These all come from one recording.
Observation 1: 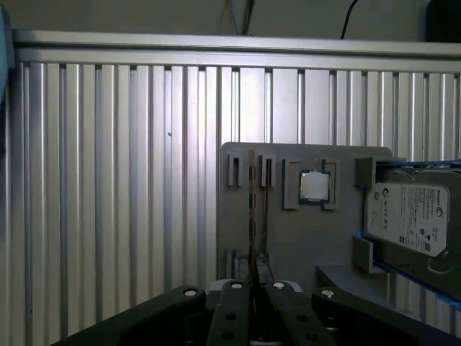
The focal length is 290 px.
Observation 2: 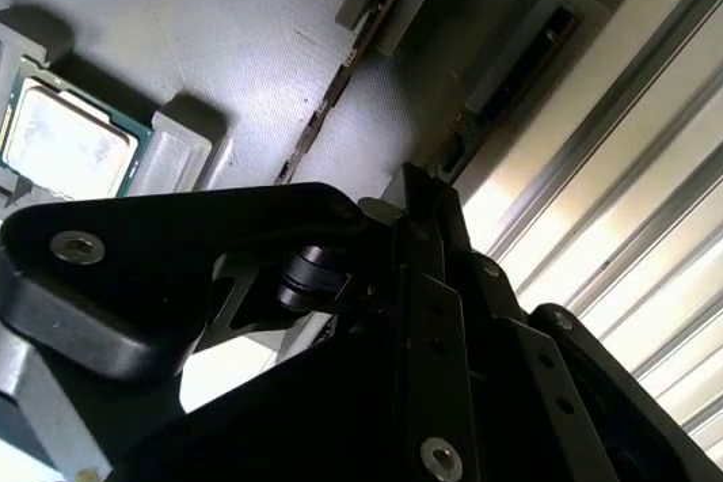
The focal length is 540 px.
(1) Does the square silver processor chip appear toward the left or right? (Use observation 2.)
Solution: left
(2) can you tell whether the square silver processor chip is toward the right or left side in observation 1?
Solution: right
